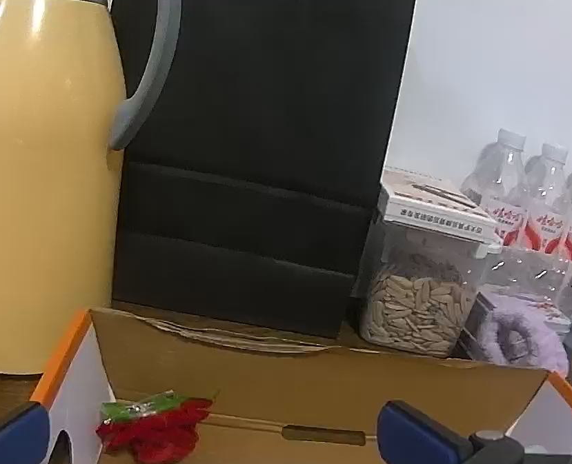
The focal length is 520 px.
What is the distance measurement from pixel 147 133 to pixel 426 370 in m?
0.299

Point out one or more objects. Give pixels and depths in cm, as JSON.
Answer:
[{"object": "cardboard box", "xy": [321, 369], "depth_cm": 31.3}]

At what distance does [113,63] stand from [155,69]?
4.5cm

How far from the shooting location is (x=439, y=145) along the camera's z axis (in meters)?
0.558

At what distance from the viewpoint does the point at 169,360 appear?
30.0cm

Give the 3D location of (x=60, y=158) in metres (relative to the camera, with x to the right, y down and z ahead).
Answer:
(-0.133, -0.046, 0.286)

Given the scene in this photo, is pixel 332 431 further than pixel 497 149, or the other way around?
pixel 497 149

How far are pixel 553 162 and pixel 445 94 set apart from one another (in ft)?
0.491

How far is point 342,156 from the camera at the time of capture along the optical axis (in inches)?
17.15

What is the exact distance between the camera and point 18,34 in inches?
10.29

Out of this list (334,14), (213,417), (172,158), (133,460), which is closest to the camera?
(133,460)

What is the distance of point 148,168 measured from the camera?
43.9 centimetres

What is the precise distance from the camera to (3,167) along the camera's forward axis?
0.271 m

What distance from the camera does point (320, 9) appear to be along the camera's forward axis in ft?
1.331

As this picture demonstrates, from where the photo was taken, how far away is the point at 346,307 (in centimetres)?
51.7

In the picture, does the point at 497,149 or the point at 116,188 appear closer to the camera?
the point at 116,188

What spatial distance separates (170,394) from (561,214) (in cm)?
48.8

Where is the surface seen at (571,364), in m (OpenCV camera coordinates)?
(0.352, 0.149, 0.542)
